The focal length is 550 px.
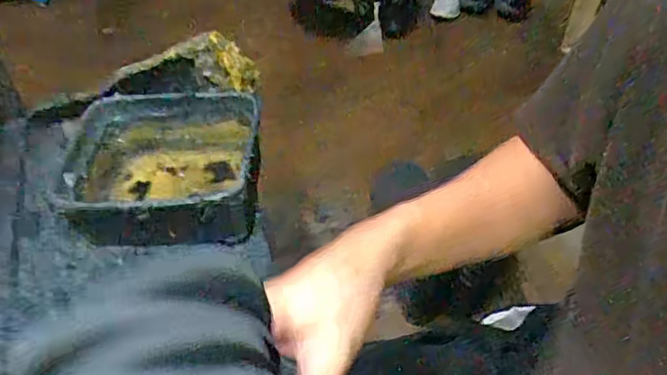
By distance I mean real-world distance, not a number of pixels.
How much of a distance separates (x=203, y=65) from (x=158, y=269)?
264 millimetres

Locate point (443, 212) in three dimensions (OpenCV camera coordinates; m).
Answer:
(0.078, 0.017, 0.390)

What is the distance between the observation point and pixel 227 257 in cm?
56.8

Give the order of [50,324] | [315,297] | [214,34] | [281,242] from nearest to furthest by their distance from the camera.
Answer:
[315,297]
[50,324]
[281,242]
[214,34]

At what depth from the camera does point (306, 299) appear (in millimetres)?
326

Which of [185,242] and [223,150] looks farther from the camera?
[223,150]

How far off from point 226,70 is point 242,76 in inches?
0.90

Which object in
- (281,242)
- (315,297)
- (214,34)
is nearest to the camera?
(315,297)

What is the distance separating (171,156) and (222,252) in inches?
5.44

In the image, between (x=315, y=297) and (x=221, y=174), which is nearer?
(x=315, y=297)

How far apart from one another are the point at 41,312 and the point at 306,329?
0.330 metres

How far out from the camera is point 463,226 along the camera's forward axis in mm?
391

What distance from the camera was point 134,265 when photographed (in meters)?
0.550

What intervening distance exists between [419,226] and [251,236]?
250mm

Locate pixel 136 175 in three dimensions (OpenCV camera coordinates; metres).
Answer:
(-0.218, -0.013, 0.612)

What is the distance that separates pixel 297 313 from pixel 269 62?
1.479 ft

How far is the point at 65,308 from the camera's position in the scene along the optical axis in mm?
525

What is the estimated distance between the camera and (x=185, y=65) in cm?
67.5

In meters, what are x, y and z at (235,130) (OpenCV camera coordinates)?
(-0.114, -0.067, 0.648)

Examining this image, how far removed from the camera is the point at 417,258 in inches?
14.60

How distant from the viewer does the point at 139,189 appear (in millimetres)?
605

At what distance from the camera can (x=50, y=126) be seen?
0.617m

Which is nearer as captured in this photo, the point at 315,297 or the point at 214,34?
the point at 315,297
